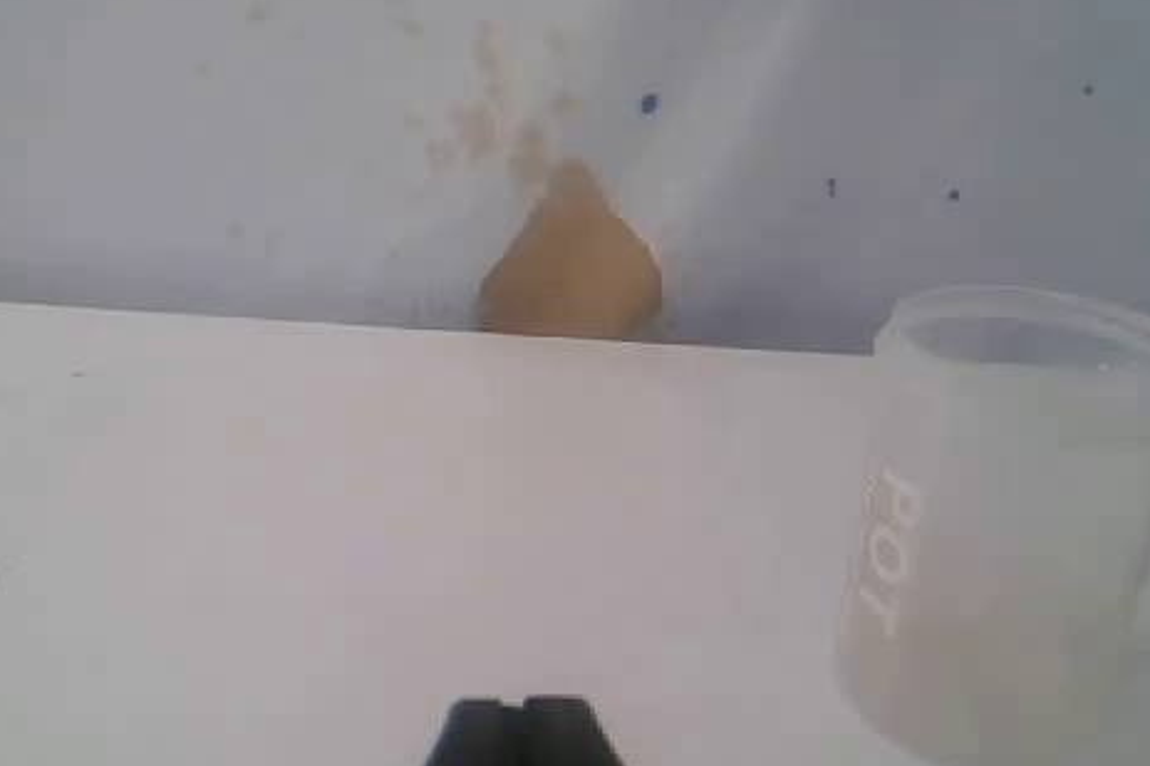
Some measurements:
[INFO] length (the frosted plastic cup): 152 mm
